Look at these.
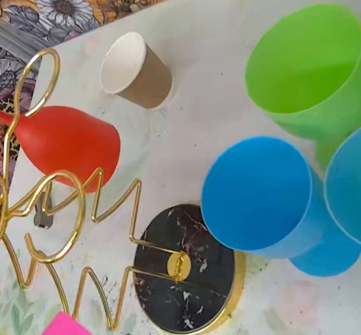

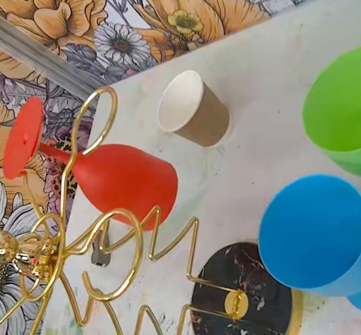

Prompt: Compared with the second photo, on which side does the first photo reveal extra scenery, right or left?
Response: right

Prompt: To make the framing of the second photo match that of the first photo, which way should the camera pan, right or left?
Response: right

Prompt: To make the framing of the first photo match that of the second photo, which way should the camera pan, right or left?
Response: left

